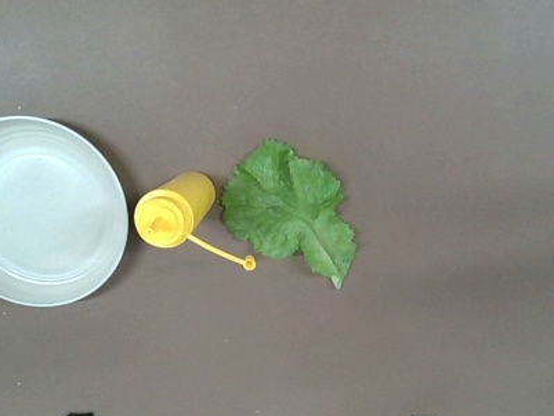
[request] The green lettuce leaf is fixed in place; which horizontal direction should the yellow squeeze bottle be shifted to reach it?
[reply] right
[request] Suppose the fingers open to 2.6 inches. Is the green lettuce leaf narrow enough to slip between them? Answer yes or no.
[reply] no
